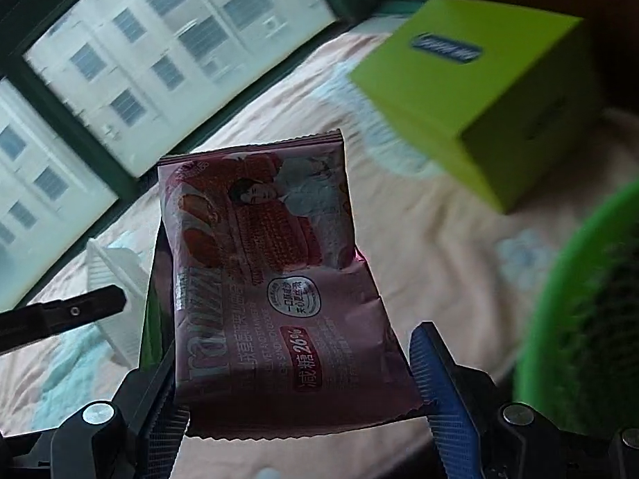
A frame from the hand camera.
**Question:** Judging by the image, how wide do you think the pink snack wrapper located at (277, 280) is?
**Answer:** 5.0 cm

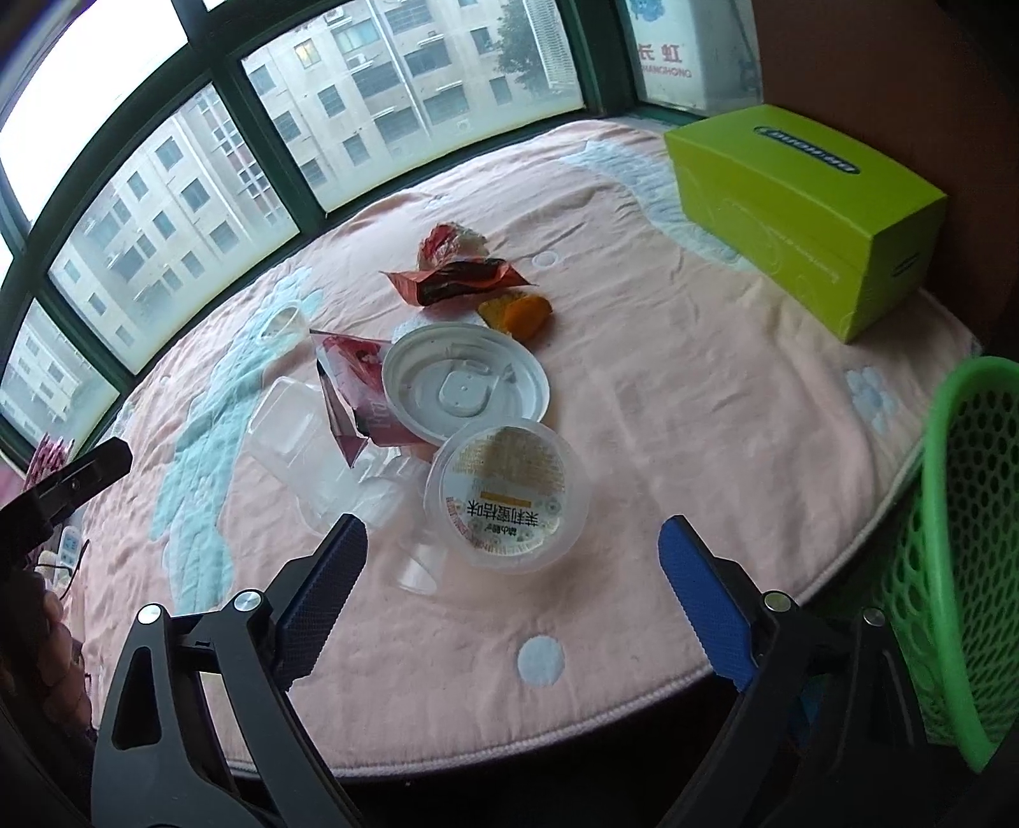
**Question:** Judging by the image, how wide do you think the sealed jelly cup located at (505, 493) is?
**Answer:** 6.8 cm

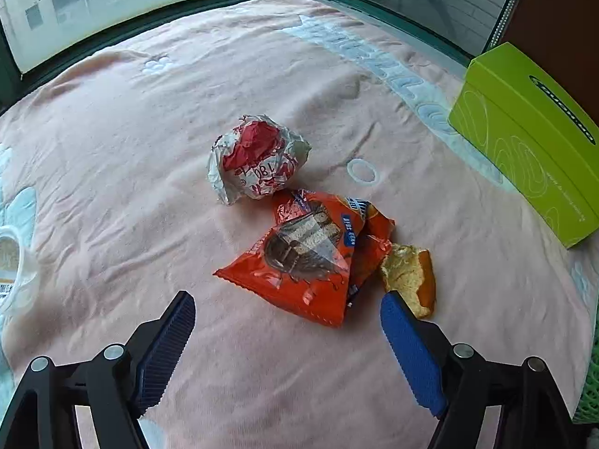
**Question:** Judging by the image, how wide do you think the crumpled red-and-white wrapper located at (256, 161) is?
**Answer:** 5.9 cm

